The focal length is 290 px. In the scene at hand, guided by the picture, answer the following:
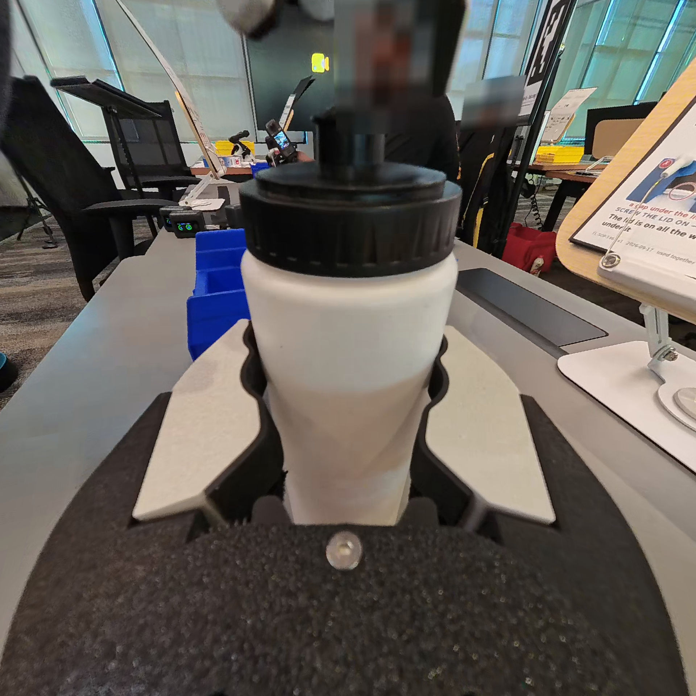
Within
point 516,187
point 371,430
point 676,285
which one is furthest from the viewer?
point 516,187

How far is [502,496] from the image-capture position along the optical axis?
0.201 ft

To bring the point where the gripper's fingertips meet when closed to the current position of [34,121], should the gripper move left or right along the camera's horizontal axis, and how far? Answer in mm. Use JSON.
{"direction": "left", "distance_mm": 964}

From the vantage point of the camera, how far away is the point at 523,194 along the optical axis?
2.693m

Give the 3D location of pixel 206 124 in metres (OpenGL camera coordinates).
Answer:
(-1.946, 3.065, -4.005)

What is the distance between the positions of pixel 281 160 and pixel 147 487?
3.716ft

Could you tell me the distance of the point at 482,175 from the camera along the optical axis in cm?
113.3

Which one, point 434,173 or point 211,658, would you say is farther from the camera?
point 434,173

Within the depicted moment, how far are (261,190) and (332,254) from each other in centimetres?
2.6

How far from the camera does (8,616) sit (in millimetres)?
160

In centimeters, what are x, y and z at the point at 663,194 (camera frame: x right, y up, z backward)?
(25.3, 12.3, -23.5)

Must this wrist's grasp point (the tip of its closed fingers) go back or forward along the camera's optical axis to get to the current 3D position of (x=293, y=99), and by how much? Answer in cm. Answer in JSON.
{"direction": "forward", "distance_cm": 174.8}

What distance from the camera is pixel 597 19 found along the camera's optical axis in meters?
4.406

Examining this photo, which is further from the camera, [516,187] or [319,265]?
[516,187]

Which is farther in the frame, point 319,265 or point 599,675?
point 319,265

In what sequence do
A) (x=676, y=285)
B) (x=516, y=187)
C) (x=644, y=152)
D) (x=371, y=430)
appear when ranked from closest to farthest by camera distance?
1. (x=371, y=430)
2. (x=676, y=285)
3. (x=644, y=152)
4. (x=516, y=187)

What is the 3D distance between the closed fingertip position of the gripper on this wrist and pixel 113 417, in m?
0.263

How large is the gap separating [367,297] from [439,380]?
0.043 m

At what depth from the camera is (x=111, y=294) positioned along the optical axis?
47.5 centimetres

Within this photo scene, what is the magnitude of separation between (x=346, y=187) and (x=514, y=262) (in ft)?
8.630

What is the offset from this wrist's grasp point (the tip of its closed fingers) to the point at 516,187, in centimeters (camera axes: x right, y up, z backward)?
(53.0, 49.2, -77.3)

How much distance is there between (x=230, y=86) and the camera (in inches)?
152.54

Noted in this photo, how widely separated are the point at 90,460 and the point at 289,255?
27.7 centimetres

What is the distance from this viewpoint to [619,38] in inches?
180.82

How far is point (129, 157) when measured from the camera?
141.0 cm

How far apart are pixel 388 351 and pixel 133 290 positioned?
556mm

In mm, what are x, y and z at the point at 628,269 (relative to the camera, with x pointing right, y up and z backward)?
(216, 60, -225)
